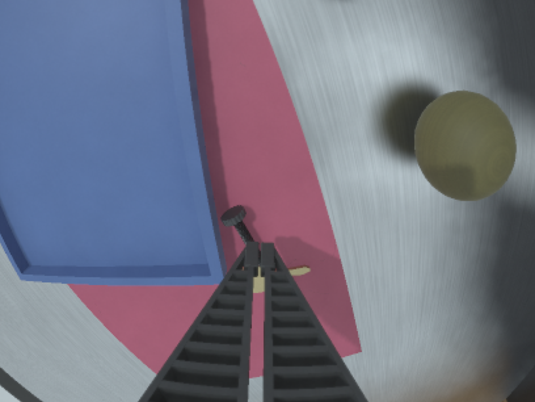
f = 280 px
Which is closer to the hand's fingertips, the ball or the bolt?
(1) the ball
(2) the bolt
2
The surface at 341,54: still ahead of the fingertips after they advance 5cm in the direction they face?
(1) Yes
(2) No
2
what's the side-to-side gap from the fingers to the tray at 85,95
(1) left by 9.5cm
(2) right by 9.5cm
1
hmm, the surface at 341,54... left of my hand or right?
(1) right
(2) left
1
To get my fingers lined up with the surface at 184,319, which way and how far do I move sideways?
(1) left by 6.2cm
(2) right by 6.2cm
1
